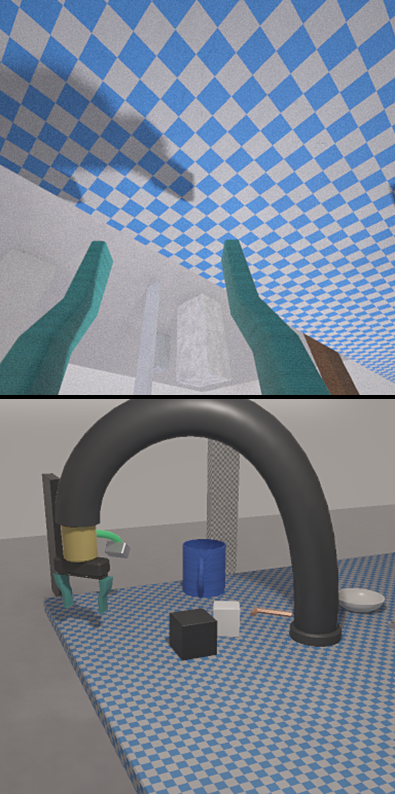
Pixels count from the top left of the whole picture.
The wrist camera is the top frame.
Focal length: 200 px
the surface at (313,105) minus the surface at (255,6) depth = 1.0 inches
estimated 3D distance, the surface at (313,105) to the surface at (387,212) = 4.3 inches
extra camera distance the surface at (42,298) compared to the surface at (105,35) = 70.5 inches
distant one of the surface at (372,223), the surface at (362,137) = the surface at (372,223)
